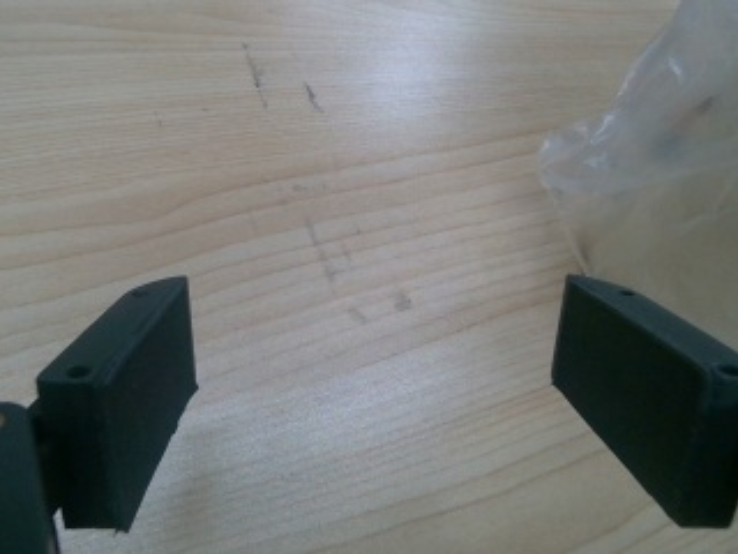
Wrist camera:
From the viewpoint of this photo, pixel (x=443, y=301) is 0.174 m away.
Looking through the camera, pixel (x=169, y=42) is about 0.211 m away.
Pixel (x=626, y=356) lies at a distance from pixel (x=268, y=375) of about 0.096 m.
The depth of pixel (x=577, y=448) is 0.158 m.
